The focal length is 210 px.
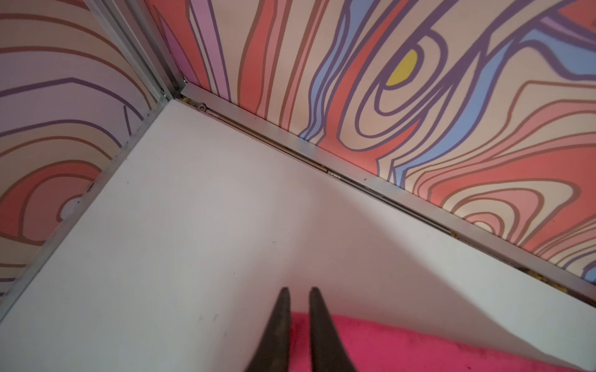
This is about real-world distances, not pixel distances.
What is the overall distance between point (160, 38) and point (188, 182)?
6.51 inches

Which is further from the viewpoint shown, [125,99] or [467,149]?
[125,99]

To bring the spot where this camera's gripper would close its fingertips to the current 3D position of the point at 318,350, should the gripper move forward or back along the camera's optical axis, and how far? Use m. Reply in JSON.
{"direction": "back", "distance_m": 0.033}

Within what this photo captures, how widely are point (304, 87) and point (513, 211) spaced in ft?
0.92

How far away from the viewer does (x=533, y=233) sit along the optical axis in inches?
10.41

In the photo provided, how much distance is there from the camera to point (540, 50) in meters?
0.13

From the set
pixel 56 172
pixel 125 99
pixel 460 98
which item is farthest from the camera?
pixel 125 99

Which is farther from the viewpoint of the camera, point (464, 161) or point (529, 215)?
point (529, 215)

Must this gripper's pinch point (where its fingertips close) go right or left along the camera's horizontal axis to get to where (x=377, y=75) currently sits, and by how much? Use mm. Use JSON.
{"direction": "right", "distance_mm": 69}

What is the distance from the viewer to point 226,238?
0.23 meters

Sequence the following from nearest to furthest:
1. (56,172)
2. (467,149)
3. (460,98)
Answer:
(460,98)
(467,149)
(56,172)

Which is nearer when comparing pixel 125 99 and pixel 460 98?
pixel 460 98

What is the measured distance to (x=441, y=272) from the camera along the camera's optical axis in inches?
9.99

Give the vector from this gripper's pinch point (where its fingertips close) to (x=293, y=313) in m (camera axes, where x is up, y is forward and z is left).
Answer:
(-0.077, 0.124, 0.005)

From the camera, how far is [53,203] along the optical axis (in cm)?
23.9

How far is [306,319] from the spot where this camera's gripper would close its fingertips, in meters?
0.14

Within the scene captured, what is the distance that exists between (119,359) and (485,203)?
0.42m

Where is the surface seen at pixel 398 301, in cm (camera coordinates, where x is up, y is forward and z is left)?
(-12.6, 23.7, -11.2)

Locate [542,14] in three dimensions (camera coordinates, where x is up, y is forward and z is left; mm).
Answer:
(88, 116, -135)

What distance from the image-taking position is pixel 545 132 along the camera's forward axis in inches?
6.51

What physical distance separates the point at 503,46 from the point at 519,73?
0.077 feet

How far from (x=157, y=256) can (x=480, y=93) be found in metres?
0.32

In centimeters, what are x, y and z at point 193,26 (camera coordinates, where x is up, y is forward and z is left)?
(15.5, 22.1, 11.3)

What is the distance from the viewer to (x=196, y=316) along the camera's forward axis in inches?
8.13

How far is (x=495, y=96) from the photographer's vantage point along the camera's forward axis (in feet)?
0.52

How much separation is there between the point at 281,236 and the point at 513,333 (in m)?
0.29

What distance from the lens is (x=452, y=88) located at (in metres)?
0.17
